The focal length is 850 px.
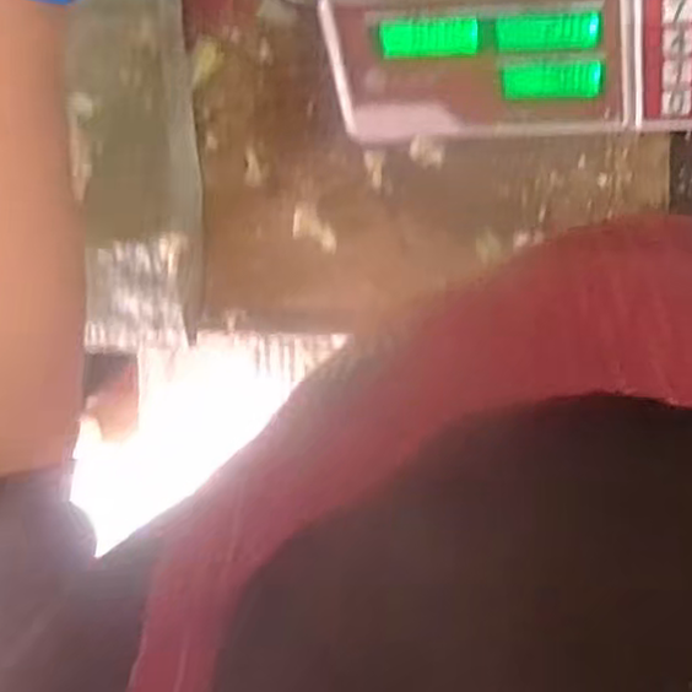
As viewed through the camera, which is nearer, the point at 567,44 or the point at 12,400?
the point at 12,400

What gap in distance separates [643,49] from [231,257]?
0.301 metres

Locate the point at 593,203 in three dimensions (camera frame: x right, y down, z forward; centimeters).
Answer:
(15.1, -8.7, 49.7)

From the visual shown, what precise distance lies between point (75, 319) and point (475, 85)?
243 millimetres

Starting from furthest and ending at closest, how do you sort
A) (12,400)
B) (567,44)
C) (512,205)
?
(512,205) > (567,44) > (12,400)

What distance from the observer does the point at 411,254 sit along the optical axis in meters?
0.545

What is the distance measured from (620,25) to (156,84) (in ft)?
0.987

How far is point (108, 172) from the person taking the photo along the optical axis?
58.3cm

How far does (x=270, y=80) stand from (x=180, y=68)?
5.7 centimetres

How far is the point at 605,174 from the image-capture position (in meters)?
0.488

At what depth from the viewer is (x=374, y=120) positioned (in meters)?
0.497

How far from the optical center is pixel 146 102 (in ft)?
1.842

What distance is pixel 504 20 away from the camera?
0.431 metres

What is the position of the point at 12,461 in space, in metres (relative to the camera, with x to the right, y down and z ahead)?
(-0.116, 0.036, 0.349)

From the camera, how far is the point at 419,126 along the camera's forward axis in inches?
19.28

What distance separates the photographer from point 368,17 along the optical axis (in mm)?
445

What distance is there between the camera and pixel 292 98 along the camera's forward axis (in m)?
0.542

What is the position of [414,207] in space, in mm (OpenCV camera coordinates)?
(44, -89, 535)

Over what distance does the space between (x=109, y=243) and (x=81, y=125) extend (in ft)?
0.262

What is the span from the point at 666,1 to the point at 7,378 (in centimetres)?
34.3

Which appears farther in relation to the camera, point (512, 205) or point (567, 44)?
point (512, 205)

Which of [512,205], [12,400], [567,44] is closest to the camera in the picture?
[12,400]
